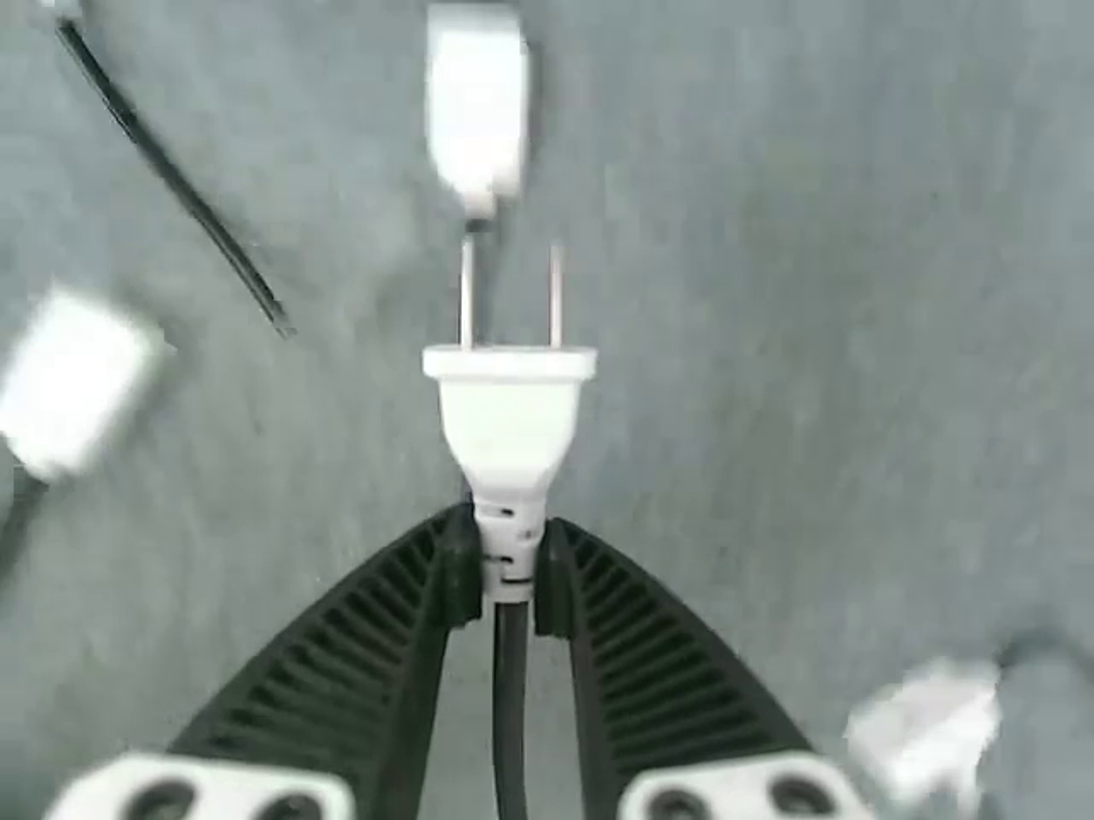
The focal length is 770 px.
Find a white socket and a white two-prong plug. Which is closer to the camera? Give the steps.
White socket: at (476, 94), depth ≈ 24.5 cm
White two-prong plug: at (508, 407), depth ≈ 11.3 cm
Compare the depths: 11.3 < 24.5
Closer to the camera: white two-prong plug
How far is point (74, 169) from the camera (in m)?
0.24
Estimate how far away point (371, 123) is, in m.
0.26
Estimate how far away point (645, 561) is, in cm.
28.6
